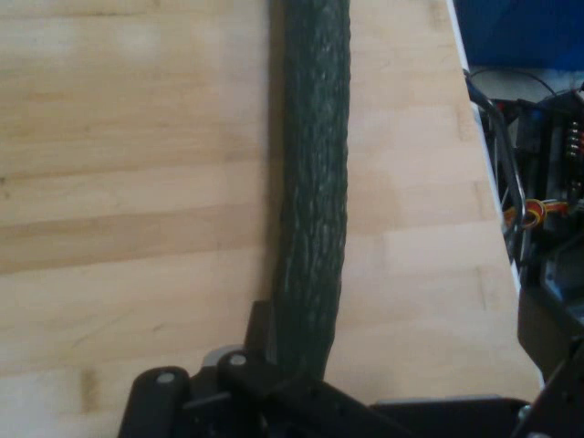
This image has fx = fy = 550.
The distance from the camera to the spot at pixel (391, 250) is 30.3 centimetres.
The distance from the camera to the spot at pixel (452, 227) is 31.2 centimetres.
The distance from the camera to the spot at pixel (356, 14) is 34.5 centimetres.
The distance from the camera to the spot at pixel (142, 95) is 30.2 centimetres.
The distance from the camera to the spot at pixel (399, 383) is 28.3 centimetres.
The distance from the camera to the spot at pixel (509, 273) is 31.0 centimetres.
